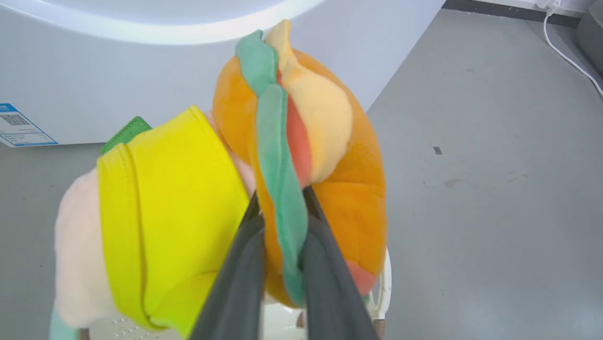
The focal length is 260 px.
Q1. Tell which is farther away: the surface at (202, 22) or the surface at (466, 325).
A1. the surface at (466, 325)

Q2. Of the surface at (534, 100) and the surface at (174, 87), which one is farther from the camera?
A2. the surface at (534, 100)

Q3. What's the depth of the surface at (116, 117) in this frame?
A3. ~360 millimeters

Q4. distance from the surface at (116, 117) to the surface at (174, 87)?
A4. ~114 millimeters

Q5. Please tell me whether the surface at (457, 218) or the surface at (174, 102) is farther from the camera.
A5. the surface at (457, 218)

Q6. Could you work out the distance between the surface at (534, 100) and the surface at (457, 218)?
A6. ~535 millimeters

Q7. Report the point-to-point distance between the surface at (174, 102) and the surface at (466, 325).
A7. ~591 millimeters

